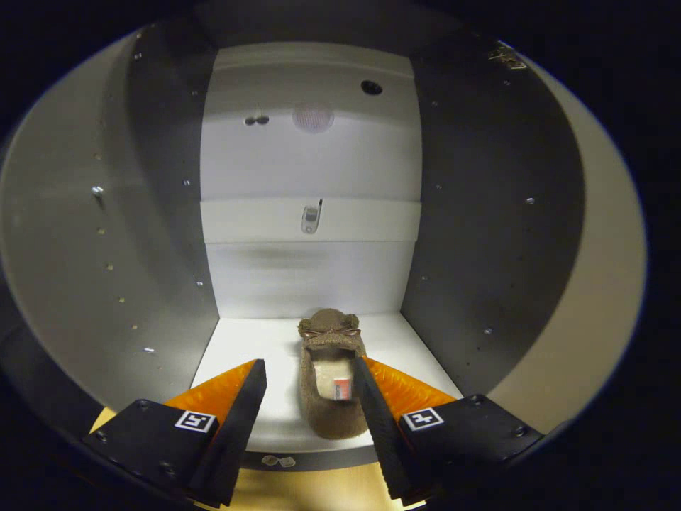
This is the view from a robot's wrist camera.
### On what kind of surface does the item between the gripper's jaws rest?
It rests on a flat white surface inside a compartment with dark side walls.

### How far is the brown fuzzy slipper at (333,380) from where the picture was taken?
Estimated at 9.8 inches.

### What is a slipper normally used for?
A slipper is normally worn on the foot for warmth and comfort indoors.

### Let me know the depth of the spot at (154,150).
It's 5.9 inches away.

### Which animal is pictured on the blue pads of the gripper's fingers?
The pads of the gripper's fingers are orange rather than blue, and no animal is visible on them.

